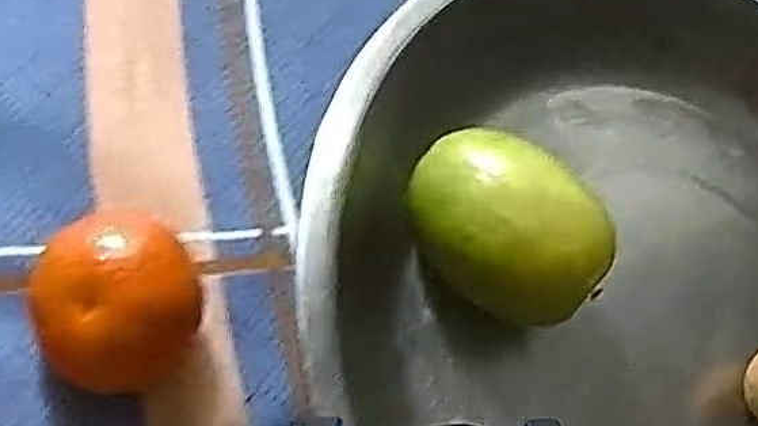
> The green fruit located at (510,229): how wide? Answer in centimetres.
Around 4.9 cm
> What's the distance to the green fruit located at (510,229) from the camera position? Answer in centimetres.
Around 17.9 cm
